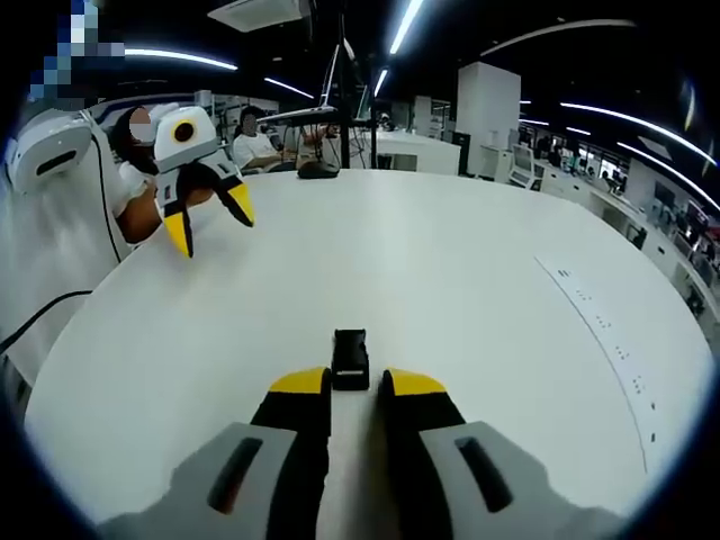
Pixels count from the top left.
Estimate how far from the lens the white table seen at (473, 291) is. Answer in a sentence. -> The white table seen at (473, 291) sits 19 cm from the camera.
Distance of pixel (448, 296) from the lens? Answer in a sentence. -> The z-distance from the camera to pixel (448, 296) is 19 cm.
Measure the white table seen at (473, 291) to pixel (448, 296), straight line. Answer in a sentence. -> The segment joining the white table seen at (473, 291) and pixel (448, 296) has a length of 3 cm.
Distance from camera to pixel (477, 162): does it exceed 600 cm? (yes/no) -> No
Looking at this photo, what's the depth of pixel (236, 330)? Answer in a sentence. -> The estimated depth of pixel (236, 330) from the camera is 16 cm.
